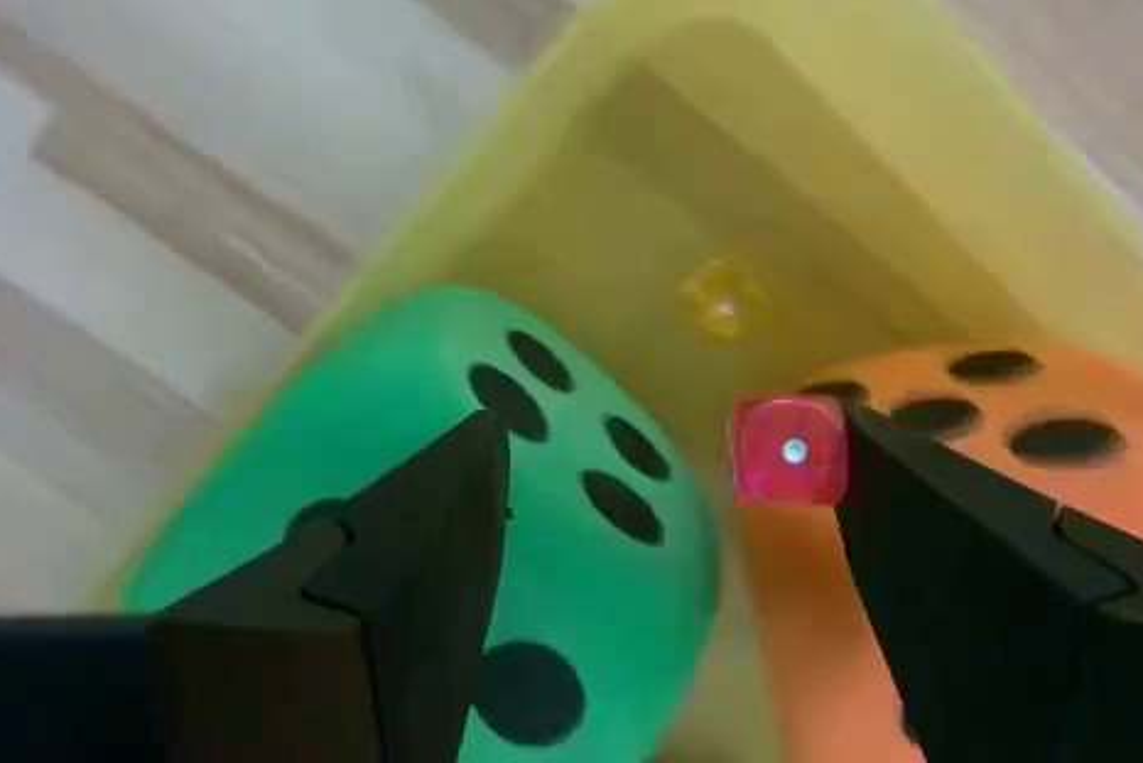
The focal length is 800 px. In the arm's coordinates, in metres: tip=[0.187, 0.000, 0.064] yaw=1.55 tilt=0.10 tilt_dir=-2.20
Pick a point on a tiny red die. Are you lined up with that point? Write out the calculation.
Tiny red die: pixel (783, 469)
Where the gripper would land: (686, 297)
Gap right in the image ≈ 0.012 m
Gap up in the image ≈ 0.000 m
Image right, in the arm's axes = (cos(yaw), sin(yaw)) = (cos(1.55), sin(1.55)) = (0.021, 1.000)
Image up, in the arm's axes = (-sin(yaw), cos(yaw)) = (-1.000, 0.021)
Move = gap right × image right + gap up × image up = 0.012 × (0.021, 1.000) + 0.000 × (-1.000, 0.021) = (0.000, 0.012) m
Target = tip + move = (0.187, 0.000) + (0.000, 0.012) = (0.187, 0.012) m
Length of the move = √(0.000² + 0.012²) = 0.012 m
Lined up (within 0.02 m)? 0.012 < 0.02, so yes
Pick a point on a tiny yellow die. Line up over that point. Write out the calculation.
Tiny yellow die: pixel (719, 300)
Where the gripper would land: (686, 297)
Gap right in the image ≈ 0.007 m
Gap up in the image ≈ -0.001 m
Image right, in the arm's axes = (cos(yaw), sin(yaw)) = (cos(1.55), sin(1.55)) = (0.021, 1.000)
Image up, in the arm's axes = (-sin(yaw), cos(yaw)) = (-1.000, 0.021)
Move = gap right × image right + gap up × image up = 0.007 × (0.021, 1.000) + (-0.001) × (-1.000, 0.021) = (0.001, 0.007) m
Target = tip + move = (0.187, 0.000) + (0.001, 0.007) = (0.188, 0.007) m
Length of the move = √(0.001² + 0.007²) = 0.007 m
Lined up before moving (within 0.02 m)? 0.007 < 0.02, so yes
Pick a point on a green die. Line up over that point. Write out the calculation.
Green die: pixel (592, 592)
Where the gripper would land: (686, 297)
Gap right in the image ≈ -0.014 m
Gap up in the image ≈ -0.022 m
Image right, in the arm's axes = (cos(yaw), sin(yaw)) = (cos(1.55), sin(1.55)) = (0.021, 1.000)
Image up, in the arm's axes = (-sin(yaw), cos(yaw)) = (-1.000, 0.021)
Move = gap right × image right + gap up × image up = -0.014 × (0.021, 1.000) + (-0.022) × (-1.000, 0.021) = (0.022, -0.014) m
Target = tip + move = (0.187, 0.000) + (0.022, -0.014) = (0.209, -0.014) m
Length of the move = √(0.022² + (-0.014)²) = 0.026 m
Lined up before moving (within 0.02 m)? 0.026 ≥ 0.02, so no
